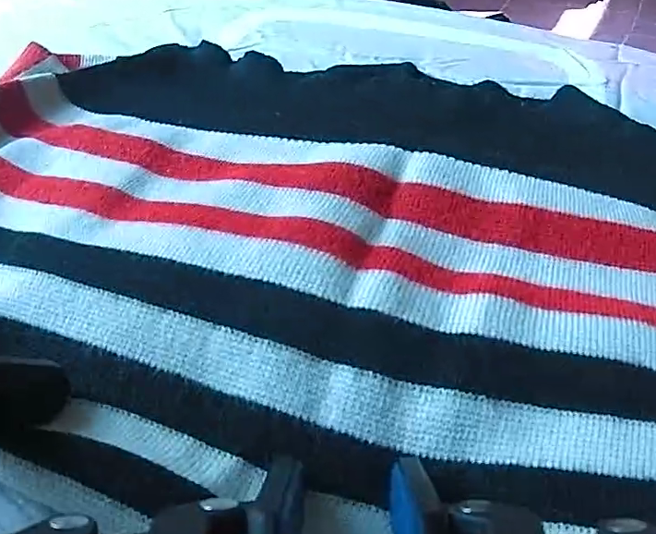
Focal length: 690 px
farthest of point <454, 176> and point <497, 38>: point <497, 38>
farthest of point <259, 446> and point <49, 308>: point <49, 308>
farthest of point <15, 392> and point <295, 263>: point <295, 263>
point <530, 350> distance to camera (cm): 17.6
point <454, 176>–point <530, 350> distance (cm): 8.2
